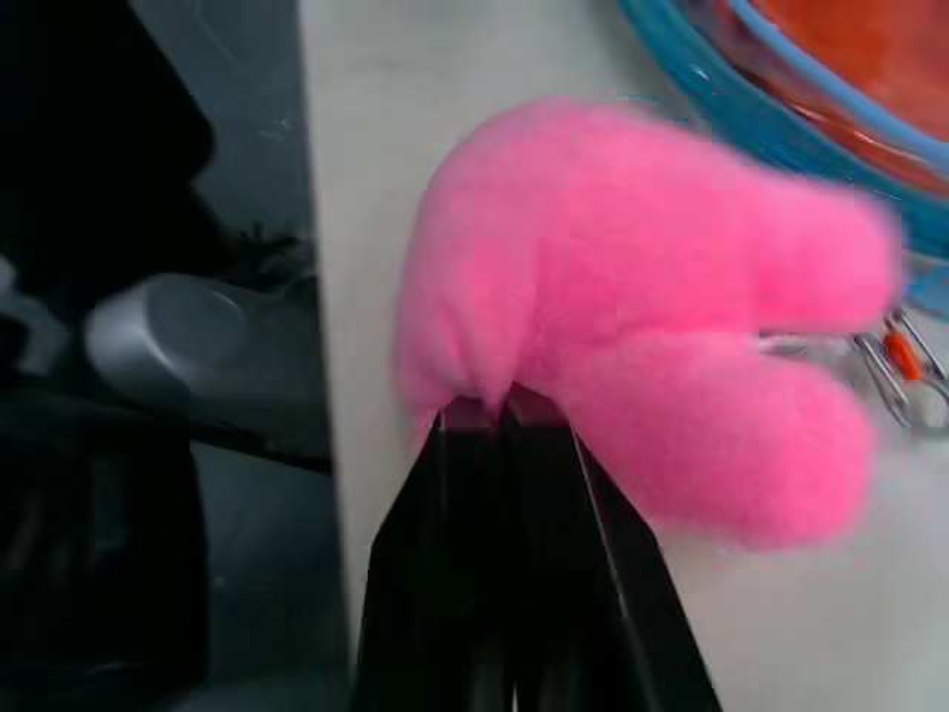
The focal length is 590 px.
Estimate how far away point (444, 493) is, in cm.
6.6
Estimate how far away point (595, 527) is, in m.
0.064
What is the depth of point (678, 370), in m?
0.091
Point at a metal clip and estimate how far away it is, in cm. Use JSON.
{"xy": [887, 370], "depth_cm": 14.8}
